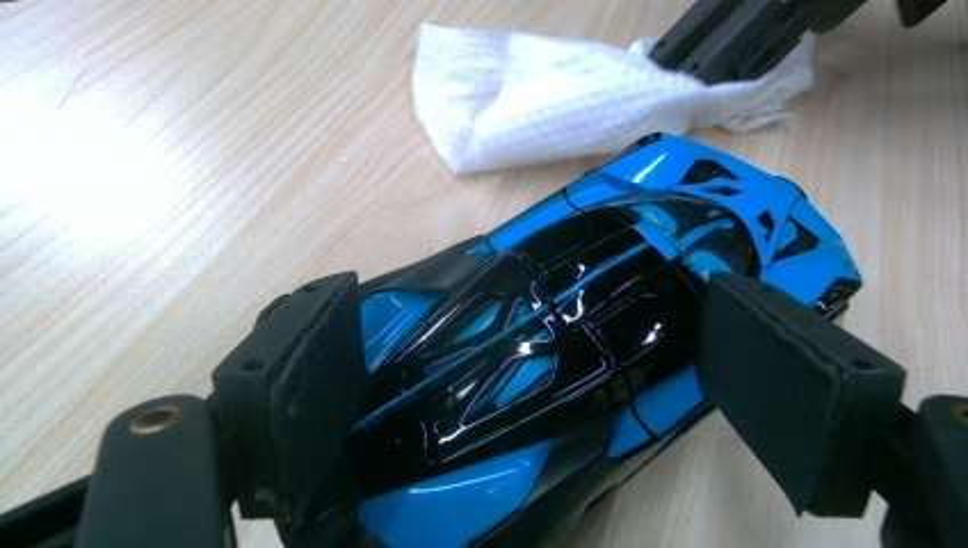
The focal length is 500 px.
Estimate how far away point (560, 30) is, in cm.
21.7
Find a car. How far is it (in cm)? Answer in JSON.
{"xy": [533, 329], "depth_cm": 8.4}
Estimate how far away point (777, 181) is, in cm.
12.4
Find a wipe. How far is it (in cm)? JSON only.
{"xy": [526, 97], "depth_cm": 15.1}
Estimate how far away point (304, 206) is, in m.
0.161
